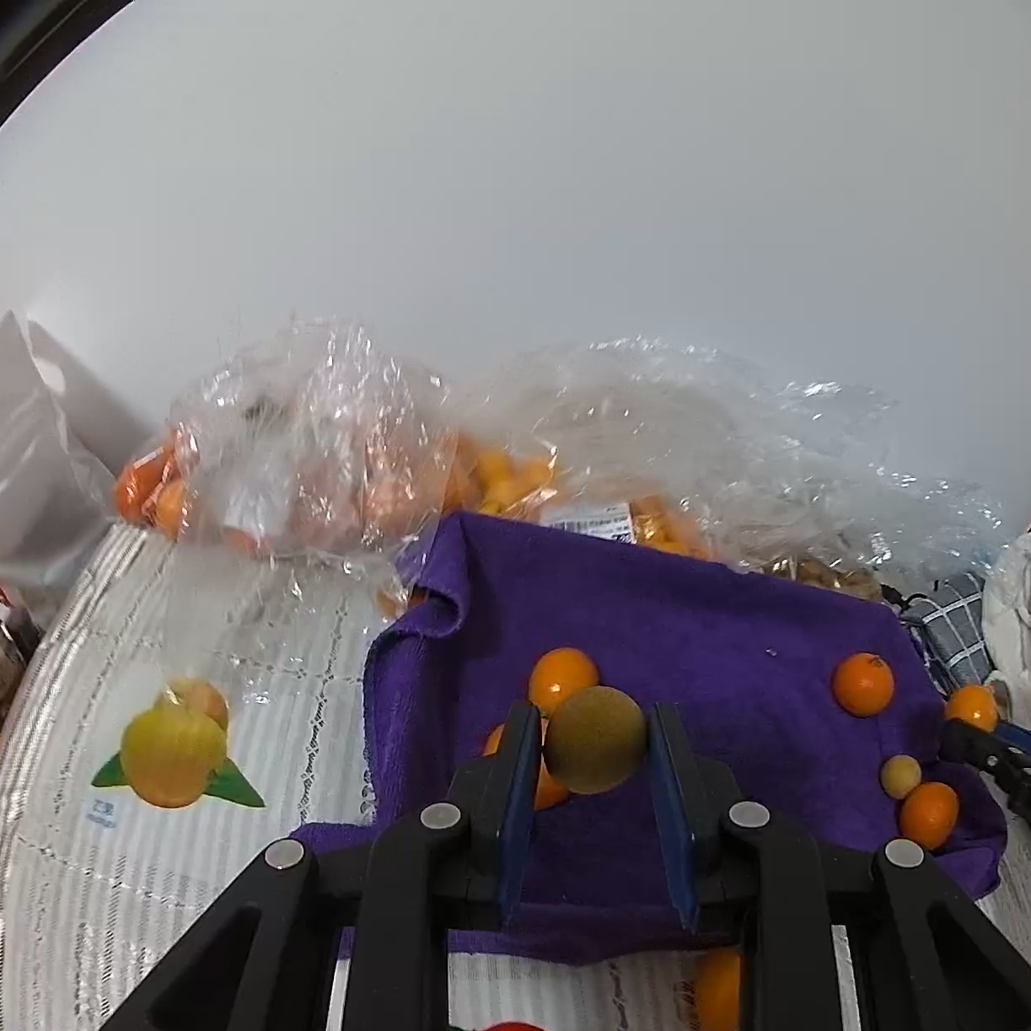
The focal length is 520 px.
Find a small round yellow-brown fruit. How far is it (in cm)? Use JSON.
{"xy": [598, 732], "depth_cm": 11.1}
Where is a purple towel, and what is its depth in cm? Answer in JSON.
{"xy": [748, 652], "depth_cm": 31.6}
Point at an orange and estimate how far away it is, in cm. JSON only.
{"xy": [864, 686], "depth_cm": 28.7}
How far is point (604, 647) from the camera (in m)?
0.282
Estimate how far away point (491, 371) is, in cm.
32.1
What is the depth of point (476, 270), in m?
0.296
